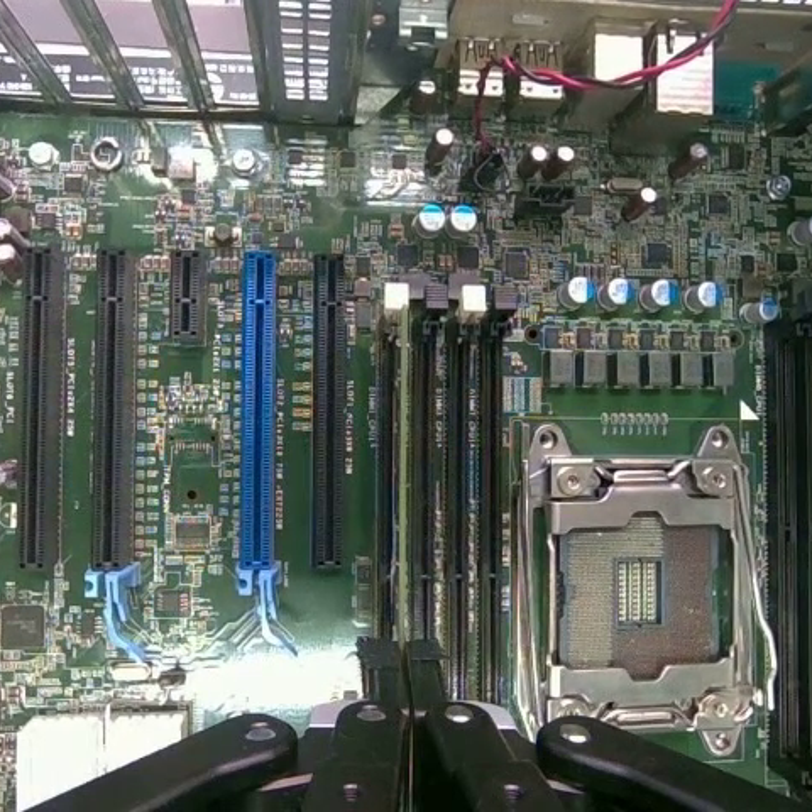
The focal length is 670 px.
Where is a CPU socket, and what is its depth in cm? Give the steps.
Position in the image: (641, 584)
Edge pixels: (512, 587), (759, 591)
Apparent size = sqrt((759 - 512)^2 + (591 - 587)^2) = 247 px
Physical size ≈ 8.0 cm
Distance = focal length * physical size / apparent size = 670 * 8.0 / 247 = 21.7 cm
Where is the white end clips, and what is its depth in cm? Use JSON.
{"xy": [395, 298], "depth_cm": 18.6}
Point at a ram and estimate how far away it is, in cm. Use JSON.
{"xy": [406, 510], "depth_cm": 20.1}
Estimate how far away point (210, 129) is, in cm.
20.2
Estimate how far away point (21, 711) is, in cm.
19.2
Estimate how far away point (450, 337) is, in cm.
20.3
